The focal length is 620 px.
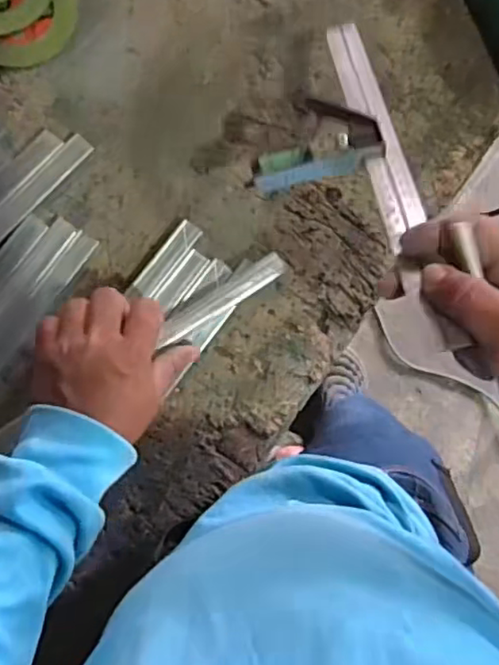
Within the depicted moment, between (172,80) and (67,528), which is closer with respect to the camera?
(67,528)

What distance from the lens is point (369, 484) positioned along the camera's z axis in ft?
1.711

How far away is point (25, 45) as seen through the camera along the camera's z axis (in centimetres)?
54.2

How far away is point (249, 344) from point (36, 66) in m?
0.308

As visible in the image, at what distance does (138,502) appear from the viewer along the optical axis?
0.552 meters

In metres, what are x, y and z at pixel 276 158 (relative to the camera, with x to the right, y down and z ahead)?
(0.020, -0.123, 0.429)

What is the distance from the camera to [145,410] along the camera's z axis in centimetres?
45.5

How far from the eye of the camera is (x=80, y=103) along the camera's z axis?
1.784ft

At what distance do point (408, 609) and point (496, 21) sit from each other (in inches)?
19.48

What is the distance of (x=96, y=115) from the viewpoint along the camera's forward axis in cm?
54.5

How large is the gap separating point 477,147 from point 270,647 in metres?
0.462

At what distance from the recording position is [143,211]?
1.806 ft

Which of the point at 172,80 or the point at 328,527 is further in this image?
the point at 172,80

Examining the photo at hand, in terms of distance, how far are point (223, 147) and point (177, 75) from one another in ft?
0.251

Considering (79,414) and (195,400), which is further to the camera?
(195,400)

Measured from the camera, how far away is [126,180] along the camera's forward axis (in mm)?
550

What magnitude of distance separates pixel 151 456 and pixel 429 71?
0.437m

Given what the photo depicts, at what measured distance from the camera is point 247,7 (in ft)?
1.808

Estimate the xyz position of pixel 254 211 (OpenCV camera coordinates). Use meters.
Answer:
(0.005, -0.110, 0.550)

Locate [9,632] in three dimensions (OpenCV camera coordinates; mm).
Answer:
(-134, 169, 371)

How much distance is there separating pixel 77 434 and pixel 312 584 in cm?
18.6
